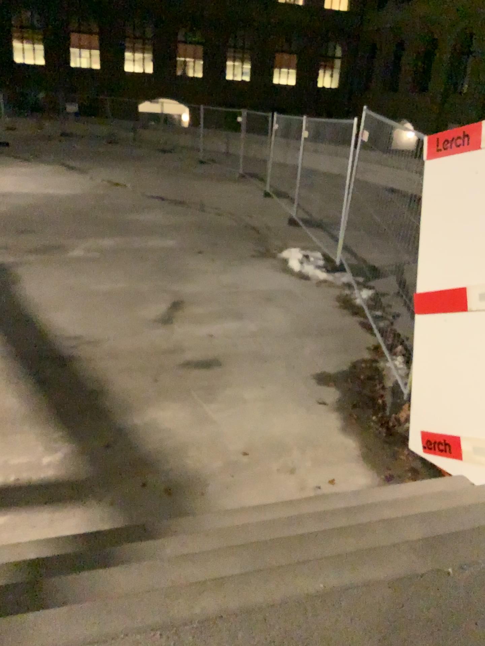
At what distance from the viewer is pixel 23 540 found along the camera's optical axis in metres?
2.64

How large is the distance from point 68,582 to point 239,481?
1440 millimetres

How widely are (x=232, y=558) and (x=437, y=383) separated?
193 cm

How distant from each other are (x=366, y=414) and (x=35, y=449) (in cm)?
240

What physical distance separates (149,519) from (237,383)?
5.85 ft

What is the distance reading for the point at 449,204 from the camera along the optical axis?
3309 mm

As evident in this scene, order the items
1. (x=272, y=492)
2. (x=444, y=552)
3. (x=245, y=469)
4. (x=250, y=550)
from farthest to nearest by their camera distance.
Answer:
(x=245, y=469)
(x=272, y=492)
(x=250, y=550)
(x=444, y=552)

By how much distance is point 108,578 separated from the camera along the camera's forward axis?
2.10m

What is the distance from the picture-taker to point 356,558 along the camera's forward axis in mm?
2035

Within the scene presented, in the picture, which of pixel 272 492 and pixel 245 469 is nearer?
pixel 272 492

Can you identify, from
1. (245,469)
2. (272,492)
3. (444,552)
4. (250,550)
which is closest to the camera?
(444,552)

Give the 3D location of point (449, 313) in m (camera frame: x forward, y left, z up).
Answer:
(3.39, -1.30, 0.02)

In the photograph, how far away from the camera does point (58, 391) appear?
416 centimetres

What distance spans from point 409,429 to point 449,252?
1.21 metres

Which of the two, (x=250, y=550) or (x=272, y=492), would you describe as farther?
(x=272, y=492)

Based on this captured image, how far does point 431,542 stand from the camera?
2107mm

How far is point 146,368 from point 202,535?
2283mm

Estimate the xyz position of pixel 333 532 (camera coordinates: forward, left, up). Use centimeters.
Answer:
(240, -41, -96)

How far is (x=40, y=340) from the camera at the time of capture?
4938mm

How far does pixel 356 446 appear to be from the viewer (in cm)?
380

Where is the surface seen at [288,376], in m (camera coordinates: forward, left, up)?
(4.73, -0.41, -0.52)

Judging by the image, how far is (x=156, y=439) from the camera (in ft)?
12.3
